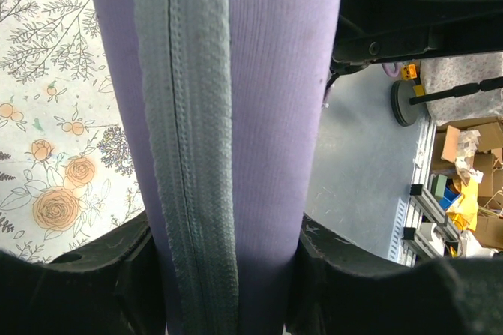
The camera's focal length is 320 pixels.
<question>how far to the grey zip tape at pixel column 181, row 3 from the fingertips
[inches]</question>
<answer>That's about 4.2 inches.</answer>
